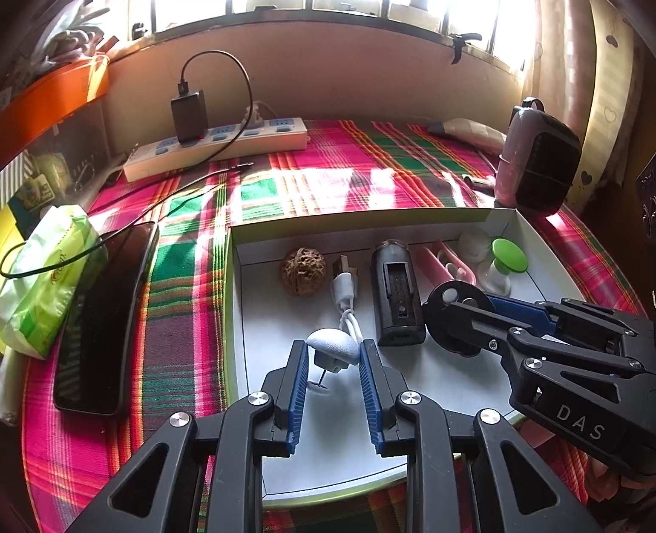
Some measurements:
Need the camera-distance difference: the white tray at pixel (520, 223) minus the spot at (164, 304). I need it in centimetres. 3.8 cm.
Any idea how far the white tray at pixel (520, 223) is from the spot at (516, 124), in centimetres? Roughly 12.0 cm in a straight line.
What distance is the spot at (392, 470) from the camera at, in centimetres? 9.5 cm or so.
Judging from the image, how far is the spot at (297, 151) from the spot at (392, 470), in centimetres? Estimated: 32.9 cm.
What's the depth of the spot at (256, 409) in this frame, in centimetres? The camera is 7.1 cm from the spot at (256, 409).
Need depth of the spot at (424, 456) from the camera. I need it in centimetres. Its depth is about 5.1 cm.
